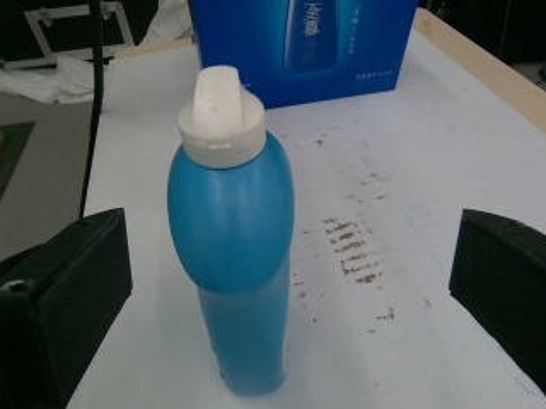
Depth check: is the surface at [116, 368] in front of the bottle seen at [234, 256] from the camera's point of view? no
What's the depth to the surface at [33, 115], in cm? 168.0 cm
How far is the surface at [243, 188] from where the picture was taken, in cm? 12.7 cm
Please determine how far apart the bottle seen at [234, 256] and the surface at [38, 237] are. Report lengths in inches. 51.5 in
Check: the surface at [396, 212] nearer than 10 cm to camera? no
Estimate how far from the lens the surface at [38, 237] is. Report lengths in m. 1.187 m
